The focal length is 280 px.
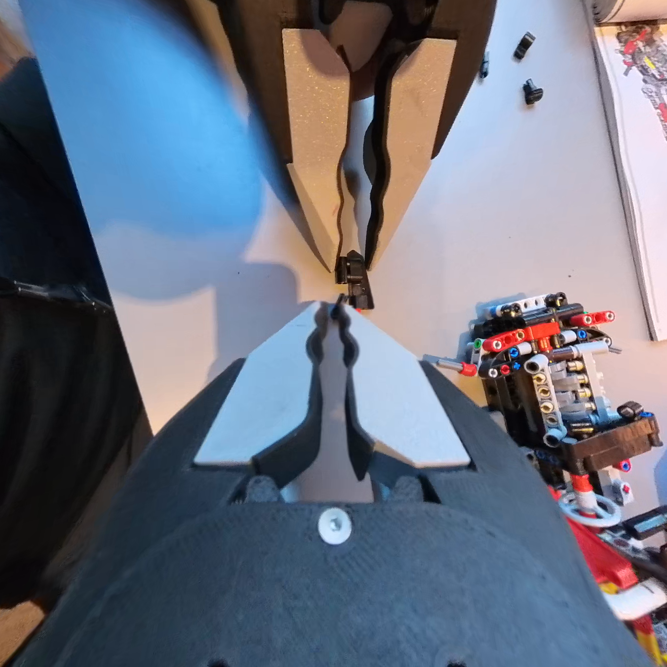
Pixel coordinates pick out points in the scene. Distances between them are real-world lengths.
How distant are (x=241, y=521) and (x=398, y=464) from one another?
1.38 inches

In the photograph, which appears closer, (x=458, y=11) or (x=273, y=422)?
(x=273, y=422)

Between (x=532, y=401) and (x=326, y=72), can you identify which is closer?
(x=326, y=72)

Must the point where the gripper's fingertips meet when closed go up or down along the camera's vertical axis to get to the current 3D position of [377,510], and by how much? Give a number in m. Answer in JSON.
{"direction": "down", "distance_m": 0.047}

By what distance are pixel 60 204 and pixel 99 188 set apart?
0.251 feet

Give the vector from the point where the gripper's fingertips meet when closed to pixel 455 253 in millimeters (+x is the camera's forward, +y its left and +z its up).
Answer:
(37, -84, 41)

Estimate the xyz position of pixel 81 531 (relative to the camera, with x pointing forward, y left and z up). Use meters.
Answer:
(0.216, 0.195, -0.153)

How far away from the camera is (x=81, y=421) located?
186mm

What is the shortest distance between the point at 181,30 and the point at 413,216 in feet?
0.596

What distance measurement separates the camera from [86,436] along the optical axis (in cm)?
19.3

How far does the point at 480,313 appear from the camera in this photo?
19.0 centimetres

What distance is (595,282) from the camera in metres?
0.205

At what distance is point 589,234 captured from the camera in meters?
0.207

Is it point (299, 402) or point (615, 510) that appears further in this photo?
point (615, 510)

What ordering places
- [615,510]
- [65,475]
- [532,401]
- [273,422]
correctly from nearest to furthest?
[273,422] < [615,510] < [532,401] < [65,475]

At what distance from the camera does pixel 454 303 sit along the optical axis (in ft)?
0.615

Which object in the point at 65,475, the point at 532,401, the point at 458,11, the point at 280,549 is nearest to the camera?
the point at 280,549

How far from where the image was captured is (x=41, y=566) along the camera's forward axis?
0.685 ft

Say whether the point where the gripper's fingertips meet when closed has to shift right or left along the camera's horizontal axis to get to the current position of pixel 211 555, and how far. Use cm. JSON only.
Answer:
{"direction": "left", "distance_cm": 2.0}

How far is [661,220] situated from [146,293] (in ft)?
1.197

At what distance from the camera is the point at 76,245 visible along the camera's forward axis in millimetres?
191

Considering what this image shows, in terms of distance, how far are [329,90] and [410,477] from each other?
13.6 centimetres

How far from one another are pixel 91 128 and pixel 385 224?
0.176 m

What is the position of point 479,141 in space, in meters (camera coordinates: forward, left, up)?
(0.198, -0.103, 0.136)

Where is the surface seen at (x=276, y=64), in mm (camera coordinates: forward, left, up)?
(102, 21, 98)

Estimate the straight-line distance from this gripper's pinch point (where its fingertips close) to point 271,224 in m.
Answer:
0.068

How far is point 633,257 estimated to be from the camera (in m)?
0.212
